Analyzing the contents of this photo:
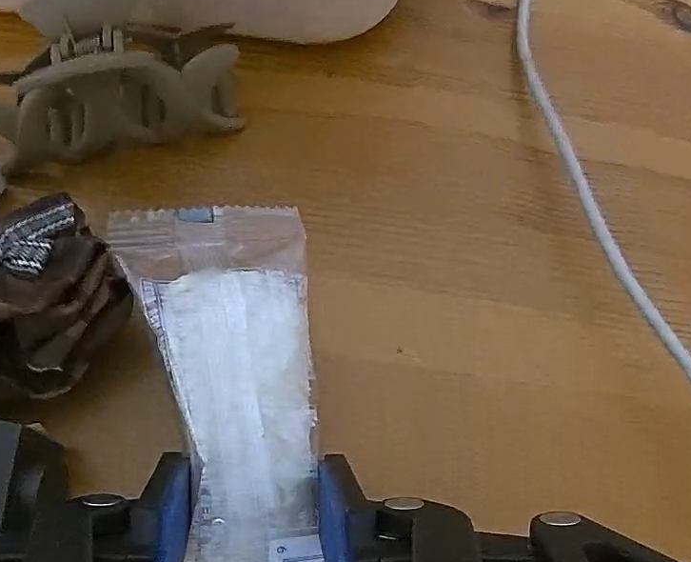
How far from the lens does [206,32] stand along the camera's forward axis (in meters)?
0.21

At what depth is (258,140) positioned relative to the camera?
22.6 centimetres

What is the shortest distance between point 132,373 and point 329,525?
104 millimetres

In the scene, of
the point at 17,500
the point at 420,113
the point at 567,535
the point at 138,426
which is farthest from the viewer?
the point at 420,113

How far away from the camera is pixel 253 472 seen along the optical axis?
0.12m

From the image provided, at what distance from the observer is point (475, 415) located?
7.55 inches

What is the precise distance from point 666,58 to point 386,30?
11.1cm

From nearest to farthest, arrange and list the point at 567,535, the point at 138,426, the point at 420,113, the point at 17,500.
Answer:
the point at 567,535, the point at 17,500, the point at 138,426, the point at 420,113

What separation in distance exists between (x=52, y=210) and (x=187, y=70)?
5.9 cm

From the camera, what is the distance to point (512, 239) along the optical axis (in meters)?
0.21

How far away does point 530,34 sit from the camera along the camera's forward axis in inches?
9.73

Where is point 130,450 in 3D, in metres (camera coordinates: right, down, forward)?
(-0.059, 0.047, 0.184)

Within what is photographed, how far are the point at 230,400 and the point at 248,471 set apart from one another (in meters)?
0.01

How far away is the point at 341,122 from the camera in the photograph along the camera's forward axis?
9.00 inches

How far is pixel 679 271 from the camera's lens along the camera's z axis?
0.693 ft

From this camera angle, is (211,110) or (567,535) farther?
(211,110)

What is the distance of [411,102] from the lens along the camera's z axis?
0.23 m

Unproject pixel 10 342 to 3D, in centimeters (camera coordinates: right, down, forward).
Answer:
(-8.6, 1.6, 16.8)

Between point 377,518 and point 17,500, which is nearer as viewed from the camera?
point 377,518

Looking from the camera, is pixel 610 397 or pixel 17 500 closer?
pixel 17 500

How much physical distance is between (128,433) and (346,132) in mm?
116

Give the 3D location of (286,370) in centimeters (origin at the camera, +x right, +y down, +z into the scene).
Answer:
(-1.1, 1.6, 12.9)

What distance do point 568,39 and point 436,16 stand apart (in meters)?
0.05
